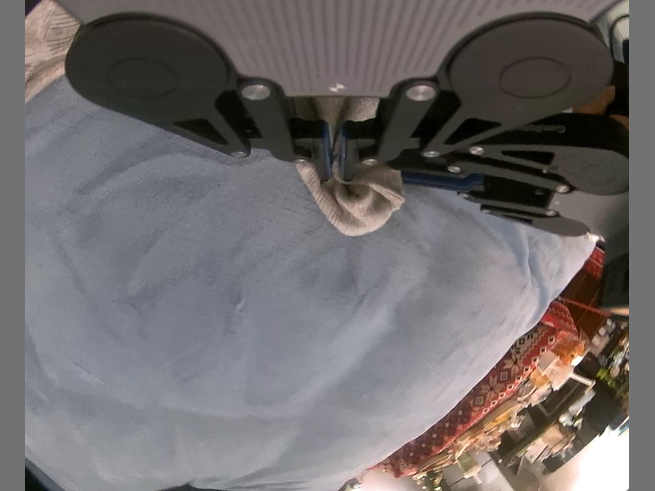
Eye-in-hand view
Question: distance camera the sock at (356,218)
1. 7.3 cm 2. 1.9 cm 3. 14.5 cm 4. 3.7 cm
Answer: 3. 14.5 cm

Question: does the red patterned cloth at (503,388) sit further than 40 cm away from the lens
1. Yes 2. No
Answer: 1. Yes

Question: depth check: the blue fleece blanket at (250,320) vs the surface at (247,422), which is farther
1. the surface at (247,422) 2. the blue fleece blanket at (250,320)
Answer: 1. the surface at (247,422)

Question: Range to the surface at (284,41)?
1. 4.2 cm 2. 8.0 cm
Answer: 1. 4.2 cm

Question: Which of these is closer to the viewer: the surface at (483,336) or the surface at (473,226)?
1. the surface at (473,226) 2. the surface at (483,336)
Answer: 1. the surface at (473,226)

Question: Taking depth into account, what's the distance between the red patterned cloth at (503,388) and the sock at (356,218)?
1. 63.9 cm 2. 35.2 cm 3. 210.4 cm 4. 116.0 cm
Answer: 4. 116.0 cm

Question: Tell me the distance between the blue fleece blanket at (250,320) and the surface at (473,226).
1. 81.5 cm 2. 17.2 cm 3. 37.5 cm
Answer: 2. 17.2 cm

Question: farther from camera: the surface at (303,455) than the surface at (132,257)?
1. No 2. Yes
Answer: 2. Yes

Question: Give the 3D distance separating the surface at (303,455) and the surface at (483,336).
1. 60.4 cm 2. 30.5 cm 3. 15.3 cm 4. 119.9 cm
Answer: 2. 30.5 cm

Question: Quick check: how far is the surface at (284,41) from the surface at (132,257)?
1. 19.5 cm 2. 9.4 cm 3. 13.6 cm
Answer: 3. 13.6 cm

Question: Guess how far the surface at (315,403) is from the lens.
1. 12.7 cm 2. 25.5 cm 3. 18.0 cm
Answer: 2. 25.5 cm

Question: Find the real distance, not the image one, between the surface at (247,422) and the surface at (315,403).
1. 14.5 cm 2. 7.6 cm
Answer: 2. 7.6 cm

